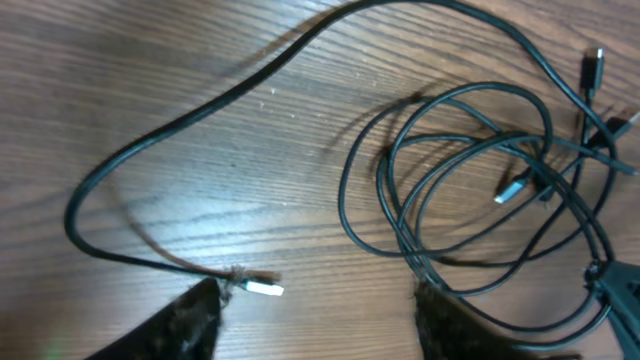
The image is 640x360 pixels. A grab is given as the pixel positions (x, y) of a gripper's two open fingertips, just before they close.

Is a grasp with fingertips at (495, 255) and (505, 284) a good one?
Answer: Yes

